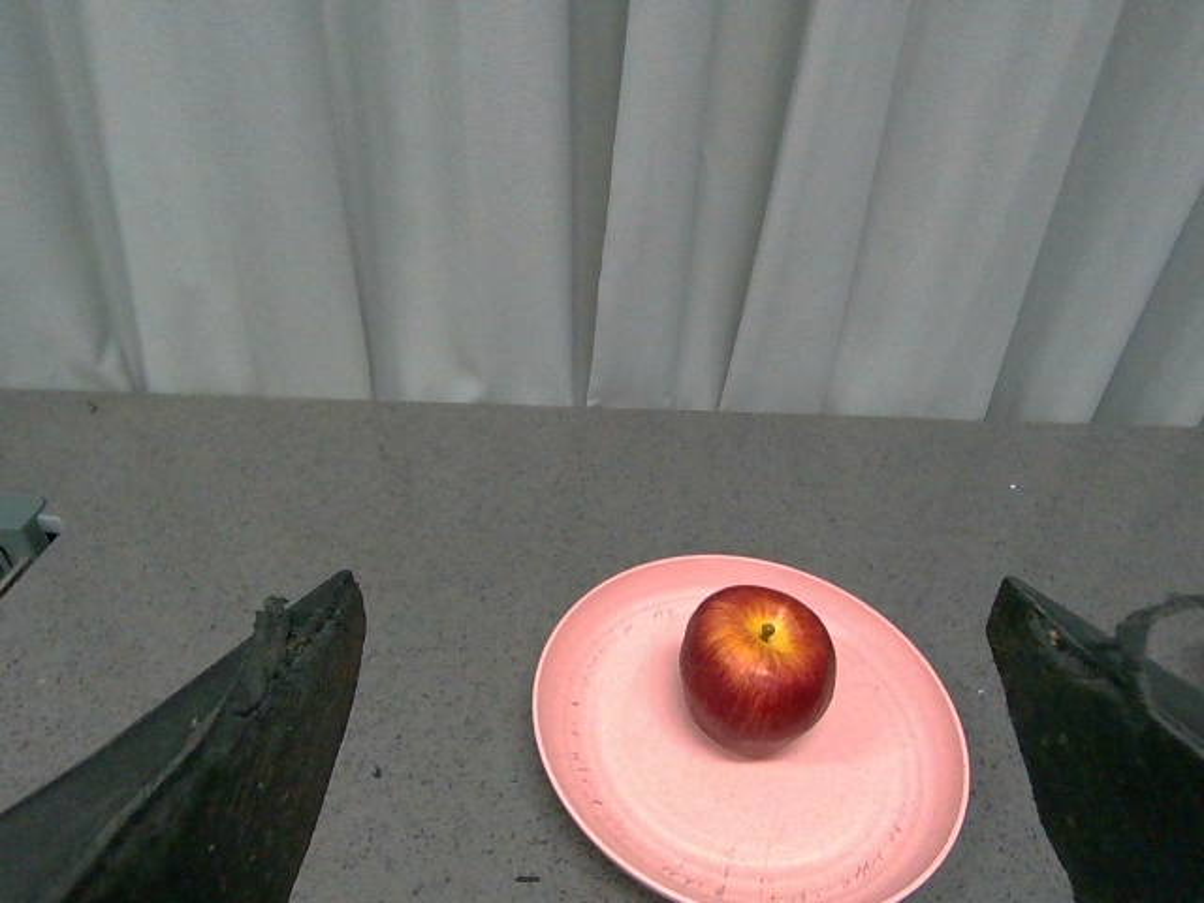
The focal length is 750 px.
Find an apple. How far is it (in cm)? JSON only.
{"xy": [757, 666], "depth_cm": 35.9}
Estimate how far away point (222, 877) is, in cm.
7.0
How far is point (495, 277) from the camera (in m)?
0.636
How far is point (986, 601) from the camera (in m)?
0.518
